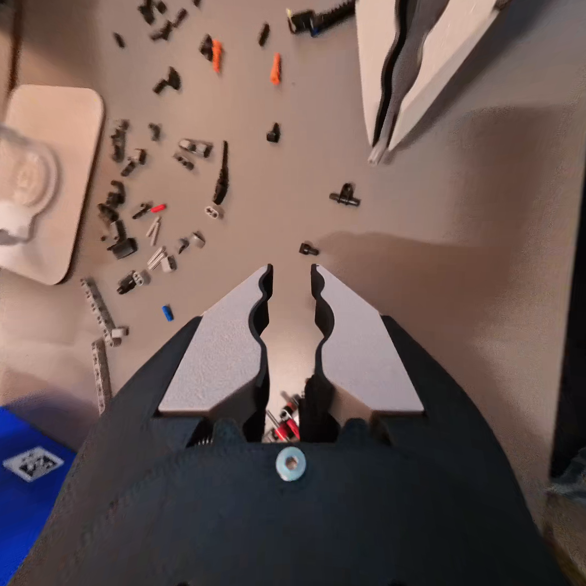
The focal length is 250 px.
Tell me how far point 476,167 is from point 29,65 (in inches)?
20.48

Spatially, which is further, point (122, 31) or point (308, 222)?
point (122, 31)

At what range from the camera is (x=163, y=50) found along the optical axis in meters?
0.25

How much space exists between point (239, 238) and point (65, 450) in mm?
308

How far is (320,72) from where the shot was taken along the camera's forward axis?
0.672ft

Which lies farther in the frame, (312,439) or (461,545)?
(312,439)

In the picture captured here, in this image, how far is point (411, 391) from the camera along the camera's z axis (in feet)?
0.22

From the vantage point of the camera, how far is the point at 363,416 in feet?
0.21

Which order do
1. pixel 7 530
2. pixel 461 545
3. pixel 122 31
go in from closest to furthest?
pixel 461 545
pixel 7 530
pixel 122 31

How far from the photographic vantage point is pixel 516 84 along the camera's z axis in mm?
166

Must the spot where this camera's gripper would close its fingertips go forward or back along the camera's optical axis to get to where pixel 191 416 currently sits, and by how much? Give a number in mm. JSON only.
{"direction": "back", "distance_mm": 90}

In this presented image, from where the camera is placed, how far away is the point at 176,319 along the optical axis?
24.1 centimetres

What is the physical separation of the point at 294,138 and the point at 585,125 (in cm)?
19.3

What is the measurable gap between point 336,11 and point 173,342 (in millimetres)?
273

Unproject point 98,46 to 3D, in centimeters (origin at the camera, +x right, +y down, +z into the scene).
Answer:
(-21.9, -27.7, 27.7)

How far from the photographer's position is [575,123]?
0.514ft

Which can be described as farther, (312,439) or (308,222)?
(308,222)

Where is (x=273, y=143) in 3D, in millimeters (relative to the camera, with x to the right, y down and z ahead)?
(-18, -131, 216)

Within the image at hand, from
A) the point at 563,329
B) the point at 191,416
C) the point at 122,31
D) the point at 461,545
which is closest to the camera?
the point at 461,545

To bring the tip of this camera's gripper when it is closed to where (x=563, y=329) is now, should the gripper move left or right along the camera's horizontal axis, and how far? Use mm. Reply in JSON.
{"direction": "right", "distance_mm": 173}

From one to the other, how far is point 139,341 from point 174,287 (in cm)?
7.0

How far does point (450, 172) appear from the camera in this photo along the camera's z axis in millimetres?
177

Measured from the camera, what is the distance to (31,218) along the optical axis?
291 millimetres

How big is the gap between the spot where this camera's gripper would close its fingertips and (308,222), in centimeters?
7.1

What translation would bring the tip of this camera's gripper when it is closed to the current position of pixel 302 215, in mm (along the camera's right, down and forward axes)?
(8, -50, 55)

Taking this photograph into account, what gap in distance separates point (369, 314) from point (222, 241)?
173mm

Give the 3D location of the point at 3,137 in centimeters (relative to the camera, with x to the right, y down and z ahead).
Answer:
(-35.0, -18.9, 29.8)
